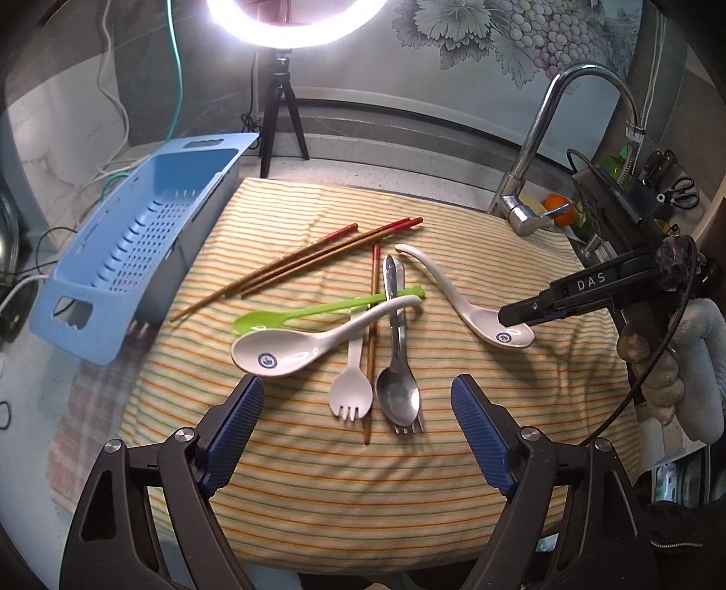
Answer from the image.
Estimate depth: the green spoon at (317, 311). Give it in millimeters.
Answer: 229 mm.
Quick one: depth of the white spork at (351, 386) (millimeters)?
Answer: 199 mm.
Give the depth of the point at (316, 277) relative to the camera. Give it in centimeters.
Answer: 26 cm.
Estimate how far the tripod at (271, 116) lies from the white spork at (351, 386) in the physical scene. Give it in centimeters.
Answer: 41 cm.
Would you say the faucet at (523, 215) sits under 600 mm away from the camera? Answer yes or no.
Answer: Yes.
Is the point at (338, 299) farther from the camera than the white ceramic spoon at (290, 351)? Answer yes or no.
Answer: Yes.
